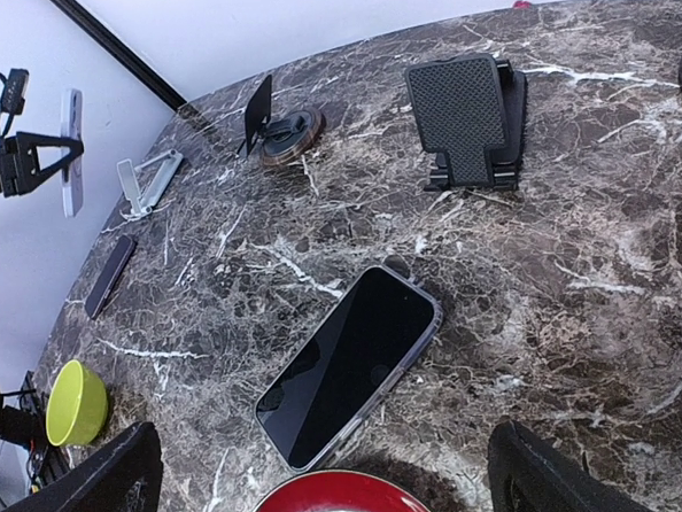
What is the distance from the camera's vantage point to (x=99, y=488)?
0.198ft

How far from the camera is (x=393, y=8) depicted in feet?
1.541

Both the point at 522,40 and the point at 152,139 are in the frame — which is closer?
the point at 522,40

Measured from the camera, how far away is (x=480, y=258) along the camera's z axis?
25.4 cm

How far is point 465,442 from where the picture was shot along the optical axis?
0.200 metres

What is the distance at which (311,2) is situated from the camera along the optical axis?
0.505 meters

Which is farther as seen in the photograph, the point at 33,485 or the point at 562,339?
the point at 33,485

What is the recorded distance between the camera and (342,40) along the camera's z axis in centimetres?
55.7

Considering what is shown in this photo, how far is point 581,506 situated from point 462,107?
25.0cm

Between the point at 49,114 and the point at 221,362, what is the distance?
70.6 cm

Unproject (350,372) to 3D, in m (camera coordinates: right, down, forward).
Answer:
(0.007, 0.077, 0.252)

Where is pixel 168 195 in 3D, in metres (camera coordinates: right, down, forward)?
(-0.279, -0.097, 0.590)

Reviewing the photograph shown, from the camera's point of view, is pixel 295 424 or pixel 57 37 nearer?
pixel 295 424

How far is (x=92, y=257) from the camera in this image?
26.69 inches

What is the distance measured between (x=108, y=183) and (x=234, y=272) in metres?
0.580

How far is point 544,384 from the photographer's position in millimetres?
193

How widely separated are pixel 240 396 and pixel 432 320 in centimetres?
17.1
